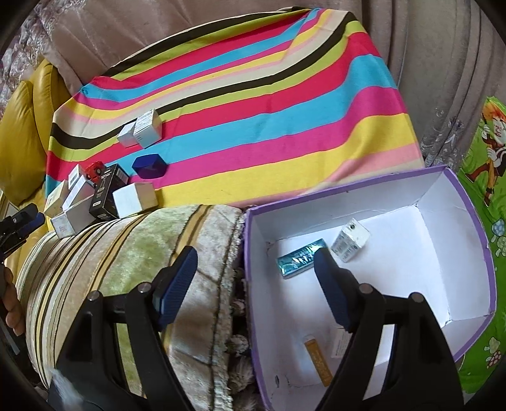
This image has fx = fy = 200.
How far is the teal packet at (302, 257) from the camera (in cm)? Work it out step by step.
Real size ~ 3.0 cm
Opposite edges: (298, 248), (308, 269)
Apparent size = sqrt((308 - 298)**2 + (269 - 248)**2) = 23 px
Depth = focal length * real size / apparent size = 200 * 3.0 / 23 = 26.1 cm
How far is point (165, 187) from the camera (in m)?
0.246
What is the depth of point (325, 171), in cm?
20.8
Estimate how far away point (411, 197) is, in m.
0.239
